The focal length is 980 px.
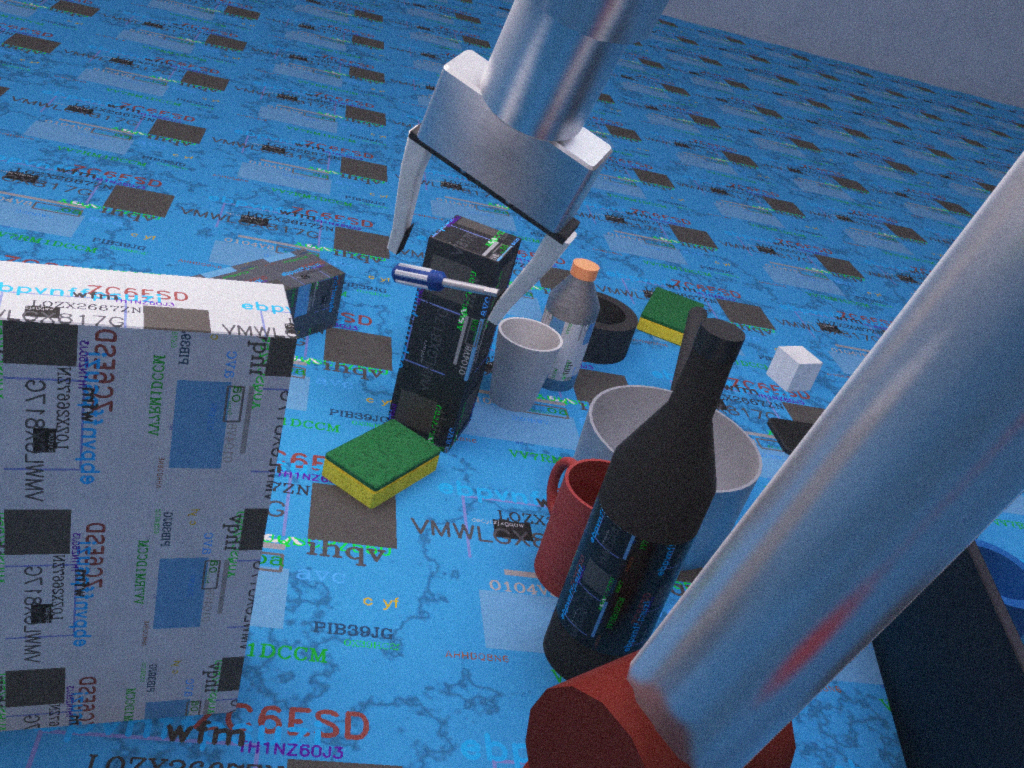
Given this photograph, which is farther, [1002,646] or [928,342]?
[1002,646]

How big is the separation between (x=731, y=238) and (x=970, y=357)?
4.733ft

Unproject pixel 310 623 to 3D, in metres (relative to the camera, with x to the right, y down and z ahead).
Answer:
(-0.151, 0.180, 0.732)

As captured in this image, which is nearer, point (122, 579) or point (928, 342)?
point (928, 342)

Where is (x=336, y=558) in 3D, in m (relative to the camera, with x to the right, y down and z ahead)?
(-0.144, 0.143, 0.798)

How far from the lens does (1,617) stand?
54.7 centimetres

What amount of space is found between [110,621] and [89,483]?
0.343 feet

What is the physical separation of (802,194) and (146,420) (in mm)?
1882

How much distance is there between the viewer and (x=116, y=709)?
614 millimetres

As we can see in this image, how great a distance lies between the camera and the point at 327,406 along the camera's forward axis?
38.59 inches

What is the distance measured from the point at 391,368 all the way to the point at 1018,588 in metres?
0.68

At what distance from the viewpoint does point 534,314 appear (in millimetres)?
1282

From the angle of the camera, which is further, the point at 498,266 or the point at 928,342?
the point at 498,266

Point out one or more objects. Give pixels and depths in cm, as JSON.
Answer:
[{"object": "cube", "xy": [794, 368], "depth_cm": 126.4}, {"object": "box", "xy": [451, 331], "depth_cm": 90.2}]

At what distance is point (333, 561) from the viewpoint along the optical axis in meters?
0.79

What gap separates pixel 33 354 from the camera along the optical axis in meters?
0.47

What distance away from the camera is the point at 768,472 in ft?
3.58

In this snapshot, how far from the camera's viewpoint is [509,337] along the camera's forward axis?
107.1 cm
